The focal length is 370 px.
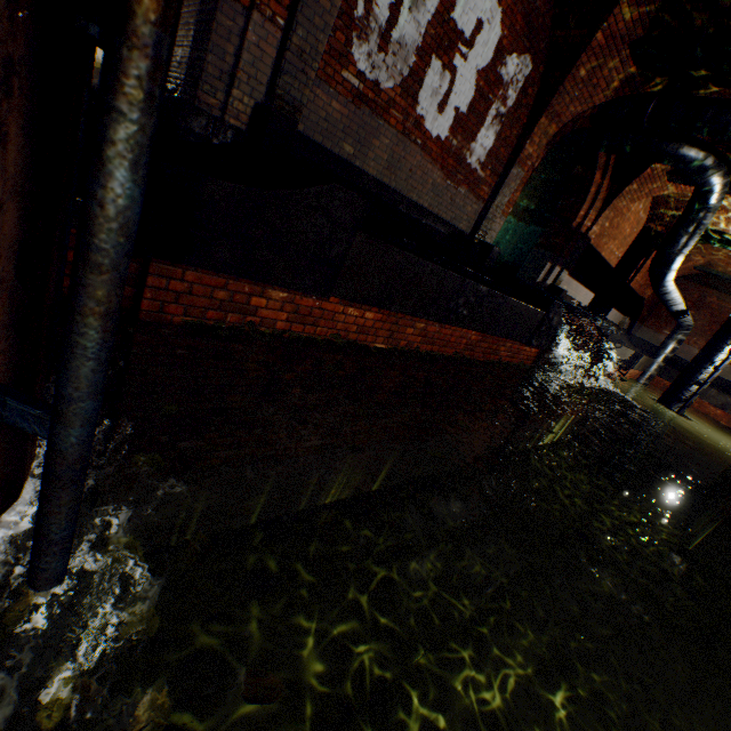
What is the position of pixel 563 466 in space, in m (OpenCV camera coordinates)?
(7.48, 3.81, 13.79)

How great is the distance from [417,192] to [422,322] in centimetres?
299

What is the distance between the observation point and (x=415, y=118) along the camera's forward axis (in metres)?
5.74

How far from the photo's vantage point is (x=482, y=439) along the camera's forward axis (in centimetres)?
918

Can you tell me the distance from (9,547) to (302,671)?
15.7 ft

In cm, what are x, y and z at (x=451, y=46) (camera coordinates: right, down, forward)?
(128, -476, 545)

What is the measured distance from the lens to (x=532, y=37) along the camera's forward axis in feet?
20.3

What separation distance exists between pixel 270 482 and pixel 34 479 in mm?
3146

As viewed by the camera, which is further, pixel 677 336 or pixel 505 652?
pixel 677 336

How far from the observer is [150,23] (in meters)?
0.59

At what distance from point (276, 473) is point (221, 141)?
13.6 feet

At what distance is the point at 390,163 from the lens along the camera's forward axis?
5.93 metres

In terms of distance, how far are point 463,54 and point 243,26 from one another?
3.44 m

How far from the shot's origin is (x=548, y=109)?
685 cm

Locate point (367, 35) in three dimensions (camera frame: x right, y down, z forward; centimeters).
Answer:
(2, -424, 471)

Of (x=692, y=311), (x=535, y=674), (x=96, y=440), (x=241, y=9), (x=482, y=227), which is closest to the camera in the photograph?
(x=96, y=440)

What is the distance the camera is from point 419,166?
6289 mm

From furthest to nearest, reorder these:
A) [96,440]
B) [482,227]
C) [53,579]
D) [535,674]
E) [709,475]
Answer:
[709,475] > [482,227] > [535,674] > [96,440] > [53,579]

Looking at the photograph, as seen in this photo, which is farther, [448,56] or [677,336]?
[677,336]

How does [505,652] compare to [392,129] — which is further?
[505,652]

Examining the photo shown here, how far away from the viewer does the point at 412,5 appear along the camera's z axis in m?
4.82

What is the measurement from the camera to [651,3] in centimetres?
540

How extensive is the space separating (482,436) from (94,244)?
9264mm
